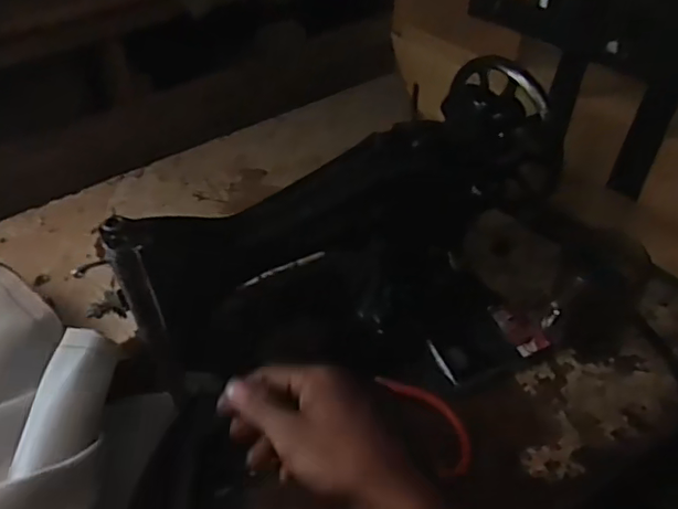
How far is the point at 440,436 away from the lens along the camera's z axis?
489mm

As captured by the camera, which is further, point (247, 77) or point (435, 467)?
point (247, 77)

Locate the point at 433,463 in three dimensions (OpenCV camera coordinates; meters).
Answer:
(0.072, 0.159, 0.475)

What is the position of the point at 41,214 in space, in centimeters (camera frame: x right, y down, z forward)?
(-32.9, -4.4, 70.3)

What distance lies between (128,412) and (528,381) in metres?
0.327

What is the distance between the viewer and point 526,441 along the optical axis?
48.2 cm

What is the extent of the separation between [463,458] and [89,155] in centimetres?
64.4

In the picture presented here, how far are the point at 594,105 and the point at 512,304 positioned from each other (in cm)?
19.0

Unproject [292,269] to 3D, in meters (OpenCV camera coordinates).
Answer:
(-0.046, 0.015, 0.625)

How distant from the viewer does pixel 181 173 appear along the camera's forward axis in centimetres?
75.0

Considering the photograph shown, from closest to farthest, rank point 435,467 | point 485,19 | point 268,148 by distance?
point 435,467 < point 485,19 < point 268,148

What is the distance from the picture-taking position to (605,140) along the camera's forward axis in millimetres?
541

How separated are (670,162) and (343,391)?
348mm

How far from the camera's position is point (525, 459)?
47.7cm

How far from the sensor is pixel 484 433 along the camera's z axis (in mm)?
484

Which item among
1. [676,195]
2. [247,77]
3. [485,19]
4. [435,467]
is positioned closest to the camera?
[435,467]

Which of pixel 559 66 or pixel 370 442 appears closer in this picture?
pixel 370 442

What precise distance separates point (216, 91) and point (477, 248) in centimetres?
46.7

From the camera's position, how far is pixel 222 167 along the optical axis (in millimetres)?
752

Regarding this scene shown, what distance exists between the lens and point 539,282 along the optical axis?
0.583m

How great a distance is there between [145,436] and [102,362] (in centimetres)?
7.4

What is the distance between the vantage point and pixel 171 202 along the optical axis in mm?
713

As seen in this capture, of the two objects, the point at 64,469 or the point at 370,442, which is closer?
the point at 370,442
